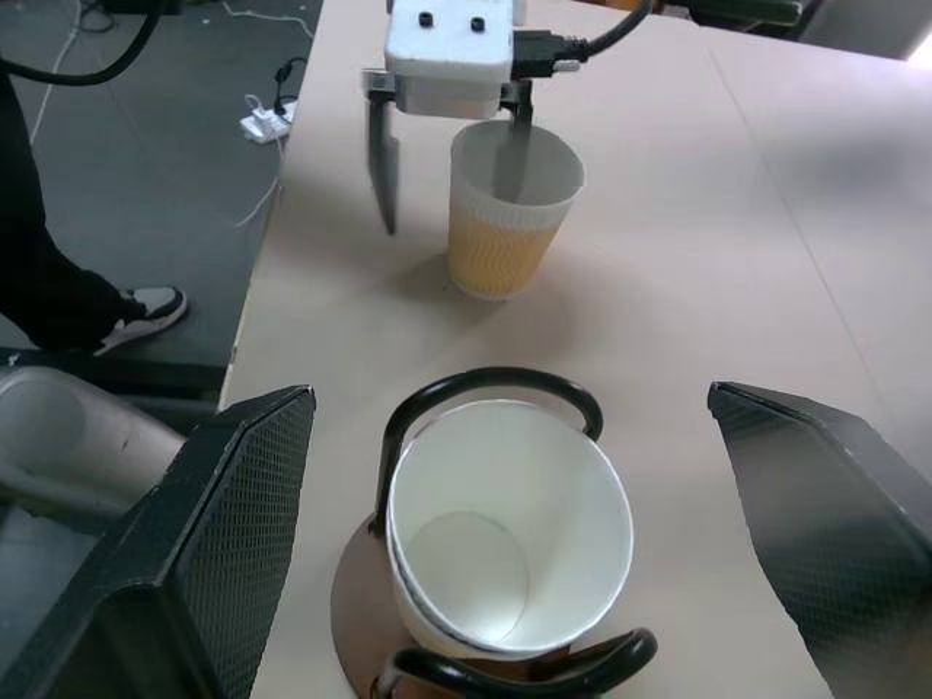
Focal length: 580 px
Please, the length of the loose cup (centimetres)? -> 9.5
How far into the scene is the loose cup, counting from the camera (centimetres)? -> 28.5
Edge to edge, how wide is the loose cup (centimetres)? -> 6.3
